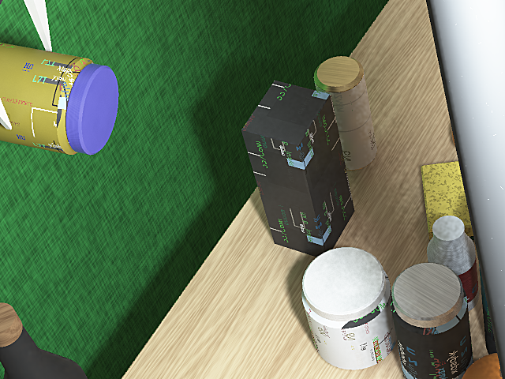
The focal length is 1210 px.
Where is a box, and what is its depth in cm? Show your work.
Location: (299, 167)
Opposite edges: (255, 177), (343, 159)
Size in pixels = √((343 - 255)² + (177 - 159)²) = 90 px
Actual size ≈ 9.6 cm
Depth = focal length · actual size / size in pixels = 1210 · 9.6 / 90 = 129.1 cm
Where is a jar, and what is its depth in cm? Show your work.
Location: (432, 322)
Opposite edges: (395, 325), (468, 318)
Size in pixels = √((468 - 395)² + (325 - 318)²) = 73 px
Actual size ≈ 6.5 cm
Depth = focal length · actual size / size in pixels = 1210 · 6.5 / 73 = 107.7 cm
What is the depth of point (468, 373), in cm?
109.7
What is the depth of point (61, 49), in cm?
137.4
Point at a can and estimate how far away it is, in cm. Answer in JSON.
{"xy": [349, 108], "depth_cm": 127.9}
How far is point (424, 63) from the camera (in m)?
1.445
